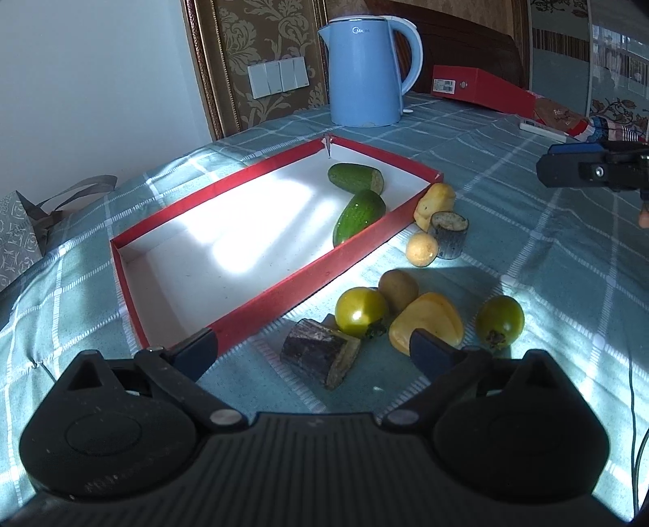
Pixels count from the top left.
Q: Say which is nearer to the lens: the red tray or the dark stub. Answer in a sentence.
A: Looking at the red tray and the dark stub, the camera sits closer to the dark stub.
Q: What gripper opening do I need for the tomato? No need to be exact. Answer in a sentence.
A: To fit around the tomato, the fingers should spread 35 millimeters.
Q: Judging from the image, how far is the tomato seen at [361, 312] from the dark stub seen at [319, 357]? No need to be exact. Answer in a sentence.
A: The estimated distance from the dark stub to the tomato is 41 millimeters.
